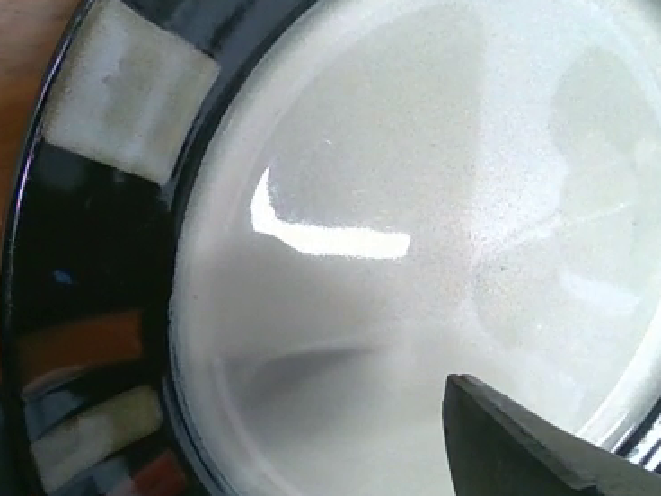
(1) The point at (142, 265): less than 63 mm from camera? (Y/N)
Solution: N
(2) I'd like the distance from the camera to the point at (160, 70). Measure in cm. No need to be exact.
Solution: 12 cm
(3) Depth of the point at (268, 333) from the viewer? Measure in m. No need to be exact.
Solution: 0.15 m
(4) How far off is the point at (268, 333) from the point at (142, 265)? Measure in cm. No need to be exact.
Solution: 4 cm
